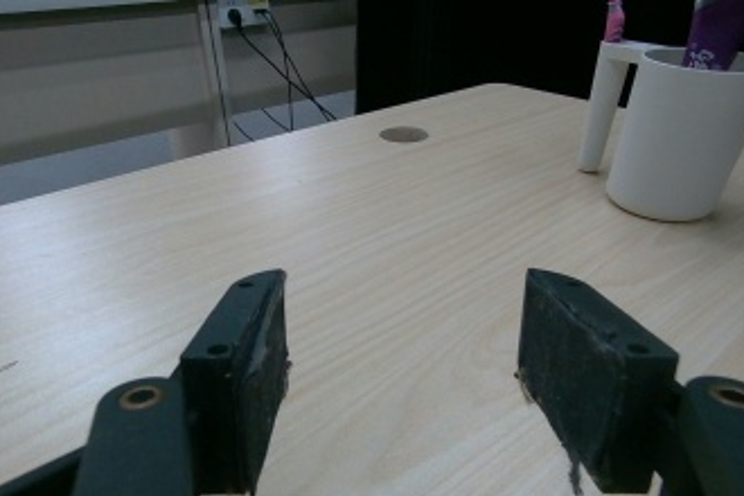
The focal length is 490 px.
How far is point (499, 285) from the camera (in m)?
0.270
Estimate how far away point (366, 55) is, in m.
1.417
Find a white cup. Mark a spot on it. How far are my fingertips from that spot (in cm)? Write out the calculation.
Where the fingertips would meet: at (407, 303), depth ≈ 11.4 cm
White cup: at (695, 107), depth ≈ 28.1 cm
Ahead = object depth − fingertip depth = 28.1 − 11.4 = 16.7 cm
Right of the fingertips ≈ 18.2 cm
Down from the fingertips ≈ -10.3 cm
Straight-line distance = √(ahead² + right² + down²) = √(16.7² + 18.2² + (-10.3)²) = 26.8 cm
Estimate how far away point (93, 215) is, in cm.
34.8
